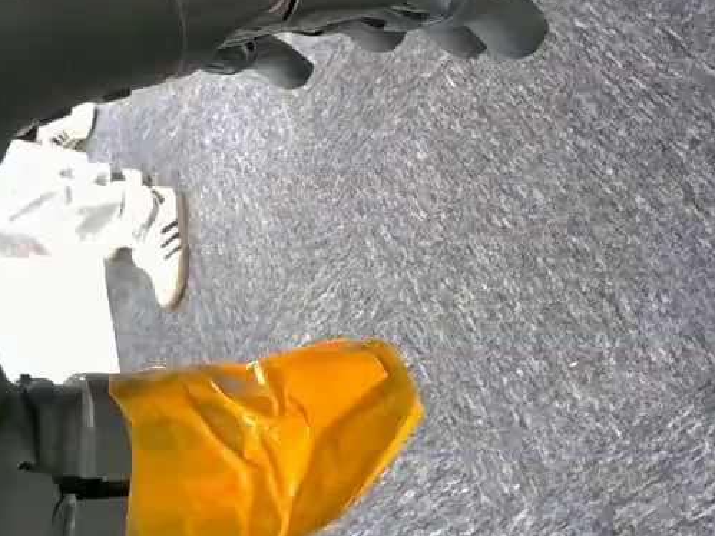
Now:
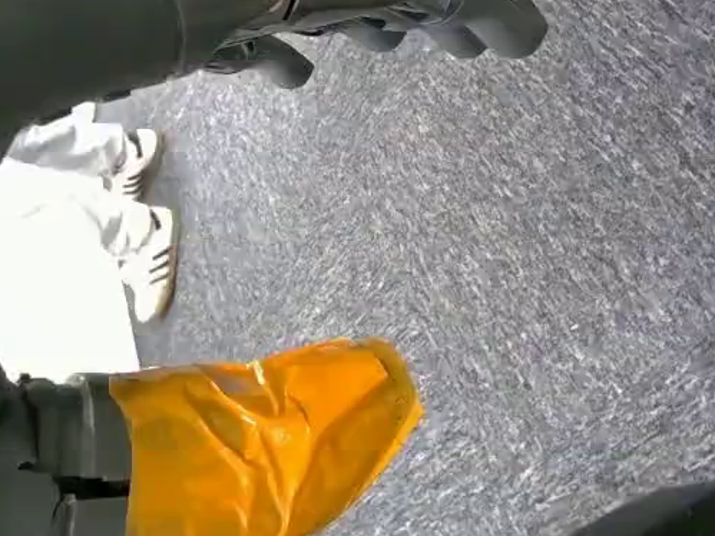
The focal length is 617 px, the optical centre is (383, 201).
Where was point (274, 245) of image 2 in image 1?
[265, 269]
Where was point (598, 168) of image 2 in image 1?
[600, 201]
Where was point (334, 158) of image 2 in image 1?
[329, 182]
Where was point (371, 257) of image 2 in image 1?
[364, 284]
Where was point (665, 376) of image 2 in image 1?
[667, 419]
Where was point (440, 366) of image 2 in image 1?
[433, 400]
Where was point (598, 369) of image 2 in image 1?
[596, 409]
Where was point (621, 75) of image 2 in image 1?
[624, 107]
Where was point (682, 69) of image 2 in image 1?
[687, 103]
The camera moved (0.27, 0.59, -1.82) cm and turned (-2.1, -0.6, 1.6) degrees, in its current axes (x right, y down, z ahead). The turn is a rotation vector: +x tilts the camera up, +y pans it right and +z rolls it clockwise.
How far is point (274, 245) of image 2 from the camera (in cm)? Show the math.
In image 1: (265, 269)
Lens distortion: small
With the camera's turn undone = (265, 269) rotated by (2.1, 0.6, -1.6) degrees = (274, 249)
Disparity in y = 249 - 245 = 4 px, too small to triangulate
Estimated depth ≈ 109.5 cm
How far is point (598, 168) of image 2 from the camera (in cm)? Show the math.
In image 1: (600, 201)
Lens distortion: small
With the camera's turn undone = (600, 201) rotated by (2.1, 0.6, -1.6) degrees = (607, 172)
Disparity in x = 607 - 598 = 9 px, too small to triangulate
Estimated depth ≈ 66.5 cm
